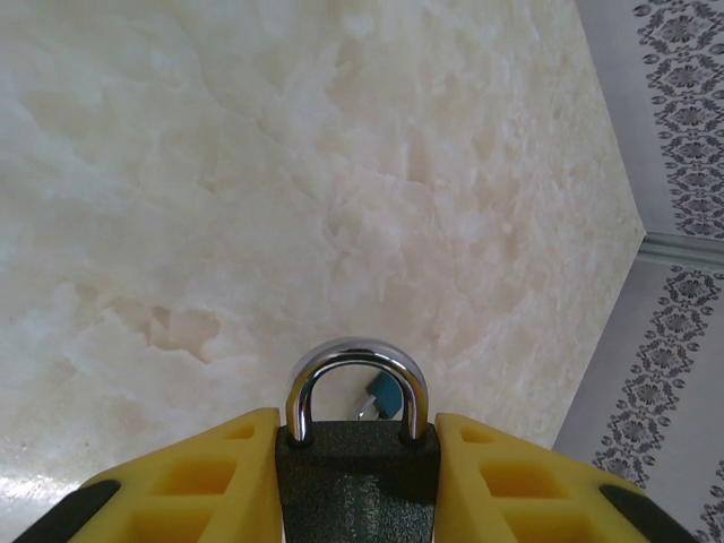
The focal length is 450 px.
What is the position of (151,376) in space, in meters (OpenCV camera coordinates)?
(-0.106, 0.053, 0.230)

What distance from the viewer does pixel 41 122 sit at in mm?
178

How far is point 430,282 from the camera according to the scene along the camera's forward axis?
1.202 feet

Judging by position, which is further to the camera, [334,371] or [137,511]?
[334,371]

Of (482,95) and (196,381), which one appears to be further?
(482,95)

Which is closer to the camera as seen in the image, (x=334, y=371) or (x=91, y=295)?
(x=91, y=295)

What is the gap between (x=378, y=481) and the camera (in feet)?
0.28

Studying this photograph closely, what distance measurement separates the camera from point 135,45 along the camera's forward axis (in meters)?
0.19

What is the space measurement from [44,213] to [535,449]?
20.3 cm

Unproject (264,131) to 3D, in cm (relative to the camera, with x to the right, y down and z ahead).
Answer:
(-4.9, -7.8, 24.3)

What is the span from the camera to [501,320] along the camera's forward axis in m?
0.46

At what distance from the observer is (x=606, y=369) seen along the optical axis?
70.4cm

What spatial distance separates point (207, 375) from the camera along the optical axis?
252 mm

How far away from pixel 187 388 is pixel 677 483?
666 millimetres

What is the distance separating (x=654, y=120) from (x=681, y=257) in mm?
289

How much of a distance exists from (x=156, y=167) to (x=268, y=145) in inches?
2.44

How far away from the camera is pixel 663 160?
575 mm

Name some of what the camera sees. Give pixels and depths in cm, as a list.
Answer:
- teal tag [385, 395]: 34.3 cm
- chrome shackle [356, 352]: 8.4 cm
- dark padlock [356, 482]: 8.5 cm
